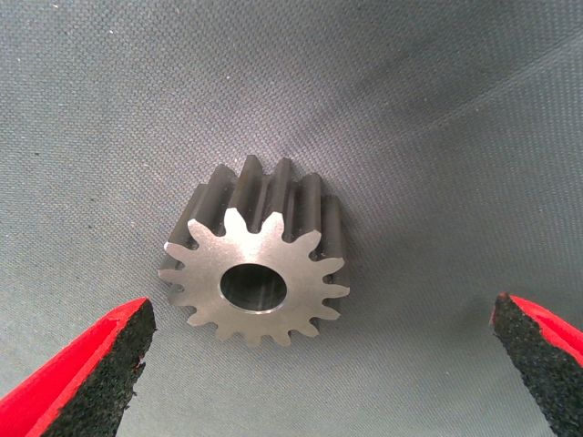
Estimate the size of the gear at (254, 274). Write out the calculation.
Physical size ≈ 4.5 cm
Endpoints: (220, 339), (307, 175)
Apparent size = √((307 − 220)² + (339 − 175)²) = 186 px
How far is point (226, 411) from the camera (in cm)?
15.4
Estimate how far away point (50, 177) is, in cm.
9.0
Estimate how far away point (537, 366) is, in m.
0.078
